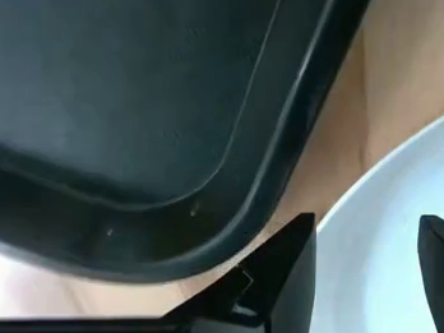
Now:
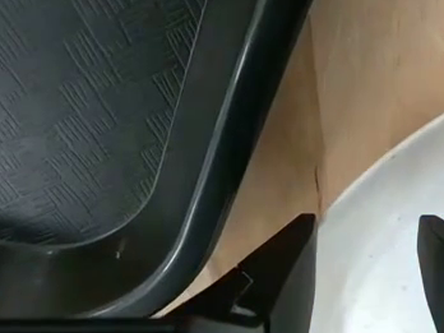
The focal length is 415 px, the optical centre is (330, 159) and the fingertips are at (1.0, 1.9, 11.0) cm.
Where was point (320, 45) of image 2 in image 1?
[370, 43]
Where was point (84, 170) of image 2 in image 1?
[165, 145]
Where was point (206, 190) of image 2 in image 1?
[267, 171]
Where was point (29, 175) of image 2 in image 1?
[122, 147]
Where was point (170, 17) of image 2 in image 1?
[246, 19]
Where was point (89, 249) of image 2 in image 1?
[166, 210]
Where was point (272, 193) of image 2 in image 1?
[322, 167]
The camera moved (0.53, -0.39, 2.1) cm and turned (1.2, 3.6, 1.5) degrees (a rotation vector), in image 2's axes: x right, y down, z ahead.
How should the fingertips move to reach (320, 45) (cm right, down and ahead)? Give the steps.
Match in image 1: (370, 43)
Lens distortion: small
Corrected for the turn = (370, 43) rotated by (-1.2, -3.6, -1.5) degrees = (341, 52)
Shift in x = 341 - 320 = 21 px
Pixels from centre = 341 - 330 = 11 px
Depth = (focal length * move right - pixels from centre * move ahead) / shift = (415 * 0.53 - 11 * 2.1) / 21 = (219.95 - 23.1) / 21 = 196.85 / 21 = 9.4 cm
Right of the camera = (x - centre x) * depth / focal length = (320 - 330) * 9.4 / 415 = -0.2 cm
Down from the camera = (y - centre y) * depth / focal length = (45 - 159) * 9.4 / 415 = -2.6 cm
Offset = (right, down, depth) - fingertips = (-0.2, -2.6, 9.4) - (1.0, 1.9, 11.0) = (-1.2, -4.5, -1.6) cm
If I closed now, would that point be between the fingertips? no
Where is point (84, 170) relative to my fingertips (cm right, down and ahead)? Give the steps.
Match in image 1: (165, 145)
Lens distortion: small
Corrected for the turn = (165, 145) rotated by (-1.2, -3.6, -1.5) degrees = (134, 158)
Shift in x = 134 - 84 = 50 px
Pixels from centre = 134 - 330 = -196 px
Depth = (focal length * move right - pixels from centre * move ahead) / shift = (415 * 0.53 - (-196) * 2.1) / 50 = (219.95 - (-411.6)) / 50 = 631.55 / 50 = 12.6 cm
Right of the camera = (x - centre x) * depth / focal length = (84 - 330) * 12.6 / 415 = -7.5 cm
Down from the camera = (y - centre y) * depth / focal length = (170 - 159) * 12.6 / 415 = 0.3 cm
Offset = (right, down, depth) - fingertips = (-7.5, 0.3, 12.6) - (1.0, 1.9, 11.0) = (-8.5, -1.6, 1.6) cm
If I closed now, would that point be between the fingertips? no
